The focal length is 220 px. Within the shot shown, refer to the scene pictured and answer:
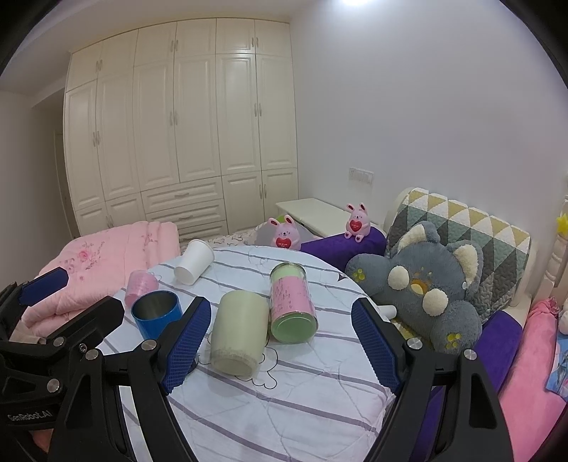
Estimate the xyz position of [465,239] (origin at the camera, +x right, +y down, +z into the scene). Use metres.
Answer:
(0.692, -0.015, 0.607)

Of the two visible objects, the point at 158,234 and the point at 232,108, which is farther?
the point at 232,108

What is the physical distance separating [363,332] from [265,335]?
198mm

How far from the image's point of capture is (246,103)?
1.741 metres

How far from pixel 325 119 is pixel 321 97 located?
8.20 inches

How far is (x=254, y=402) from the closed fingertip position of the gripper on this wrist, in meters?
0.180

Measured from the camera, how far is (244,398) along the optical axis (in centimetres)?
21.7

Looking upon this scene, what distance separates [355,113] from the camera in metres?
1.244

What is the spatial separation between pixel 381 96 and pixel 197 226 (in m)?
1.882

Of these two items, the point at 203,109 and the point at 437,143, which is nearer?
the point at 437,143

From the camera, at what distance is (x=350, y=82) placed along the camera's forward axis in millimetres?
1159

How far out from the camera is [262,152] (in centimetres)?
200.1

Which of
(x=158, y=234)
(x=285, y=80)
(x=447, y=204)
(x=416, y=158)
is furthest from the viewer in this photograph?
(x=285, y=80)

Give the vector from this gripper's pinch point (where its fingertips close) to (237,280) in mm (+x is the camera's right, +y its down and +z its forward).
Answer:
(-95, 43, 330)

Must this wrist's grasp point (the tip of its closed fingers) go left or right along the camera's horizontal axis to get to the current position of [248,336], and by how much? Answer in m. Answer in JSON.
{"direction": "left", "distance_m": 0.041}

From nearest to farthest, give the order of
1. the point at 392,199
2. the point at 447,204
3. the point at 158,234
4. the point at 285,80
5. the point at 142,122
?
the point at 447,204, the point at 392,199, the point at 158,234, the point at 142,122, the point at 285,80

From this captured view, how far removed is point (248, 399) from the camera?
0.709 feet

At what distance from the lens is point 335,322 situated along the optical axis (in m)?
0.332

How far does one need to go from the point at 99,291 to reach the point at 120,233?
2.243ft

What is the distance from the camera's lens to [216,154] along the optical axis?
184.4cm

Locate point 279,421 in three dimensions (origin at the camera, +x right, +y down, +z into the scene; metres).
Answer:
(-0.002, 0.201, 0.187)

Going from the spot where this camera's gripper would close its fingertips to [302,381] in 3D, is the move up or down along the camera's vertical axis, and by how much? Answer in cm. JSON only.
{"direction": "down", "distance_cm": 13.9}

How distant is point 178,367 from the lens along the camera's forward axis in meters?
0.072

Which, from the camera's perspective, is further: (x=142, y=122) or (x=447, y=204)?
(x=142, y=122)

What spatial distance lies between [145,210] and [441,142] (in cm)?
227.7

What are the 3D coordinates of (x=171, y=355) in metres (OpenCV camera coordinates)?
(-0.043, 0.043, 0.069)

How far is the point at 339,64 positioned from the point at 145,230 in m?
1.839
